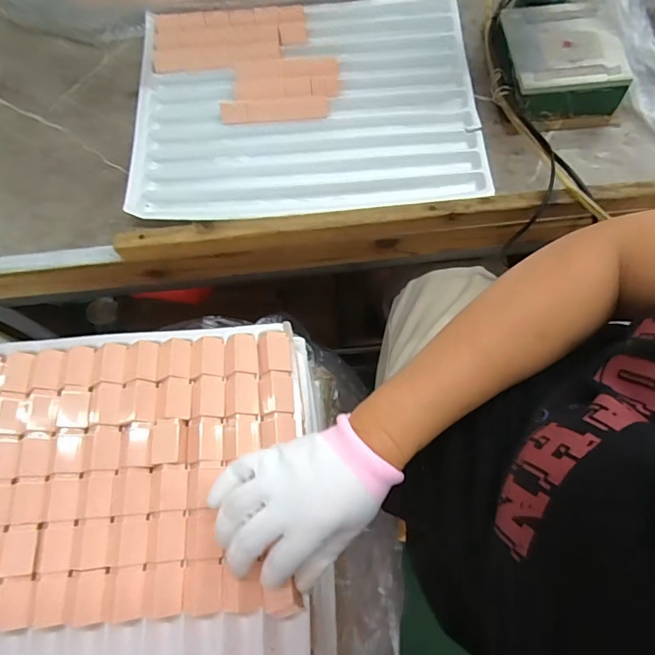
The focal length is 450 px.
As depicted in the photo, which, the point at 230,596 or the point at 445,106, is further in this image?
the point at 445,106

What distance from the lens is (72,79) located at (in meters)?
0.596

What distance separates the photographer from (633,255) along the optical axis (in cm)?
27.6

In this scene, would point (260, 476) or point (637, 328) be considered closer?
point (637, 328)

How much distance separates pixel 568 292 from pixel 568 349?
4.0 cm

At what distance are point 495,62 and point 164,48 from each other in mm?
396

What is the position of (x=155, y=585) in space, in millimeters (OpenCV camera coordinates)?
(-131, 199, 336)

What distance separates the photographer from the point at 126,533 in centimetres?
34.6

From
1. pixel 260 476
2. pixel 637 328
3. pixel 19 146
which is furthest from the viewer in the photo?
pixel 19 146

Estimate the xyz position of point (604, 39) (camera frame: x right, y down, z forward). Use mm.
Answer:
(313, -321, 507)

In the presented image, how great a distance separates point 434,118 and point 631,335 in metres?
0.379

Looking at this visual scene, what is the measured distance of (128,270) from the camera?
0.511m

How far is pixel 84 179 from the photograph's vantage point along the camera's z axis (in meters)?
0.542

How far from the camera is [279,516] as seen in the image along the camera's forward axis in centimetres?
29.0

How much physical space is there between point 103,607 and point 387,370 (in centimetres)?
34.9

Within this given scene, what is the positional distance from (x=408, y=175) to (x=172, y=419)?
0.354m

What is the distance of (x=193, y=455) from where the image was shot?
0.375 meters

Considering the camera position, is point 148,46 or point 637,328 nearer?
point 637,328

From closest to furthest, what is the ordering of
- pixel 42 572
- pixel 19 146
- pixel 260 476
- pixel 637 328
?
pixel 637 328 → pixel 260 476 → pixel 42 572 → pixel 19 146

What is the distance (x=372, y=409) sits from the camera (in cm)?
32.7

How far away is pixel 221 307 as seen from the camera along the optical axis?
3.516ft

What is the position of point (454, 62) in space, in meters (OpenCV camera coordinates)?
(0.156, -0.320, 0.555)

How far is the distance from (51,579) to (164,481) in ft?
0.352
